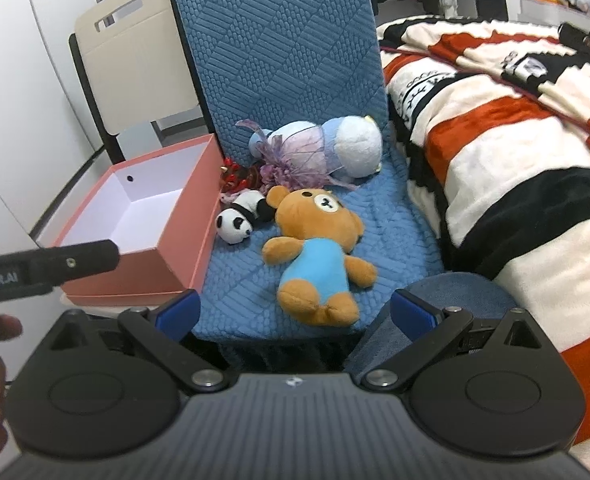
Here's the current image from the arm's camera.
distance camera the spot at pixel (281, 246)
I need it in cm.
33.6 cm
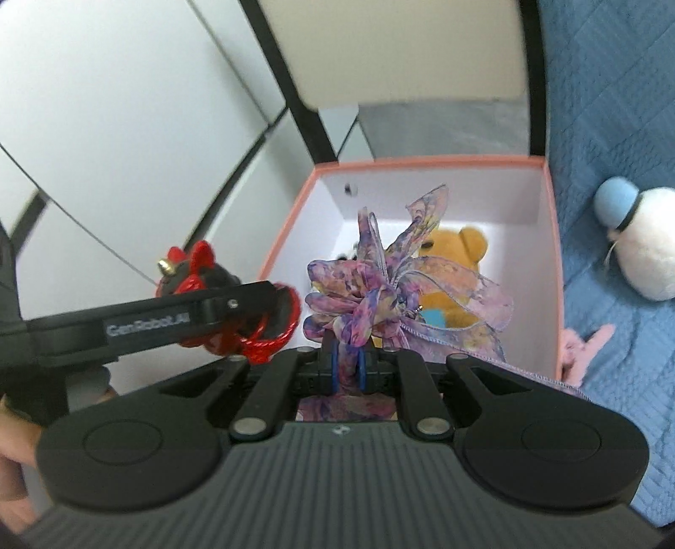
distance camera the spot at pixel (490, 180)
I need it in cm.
32.1 cm
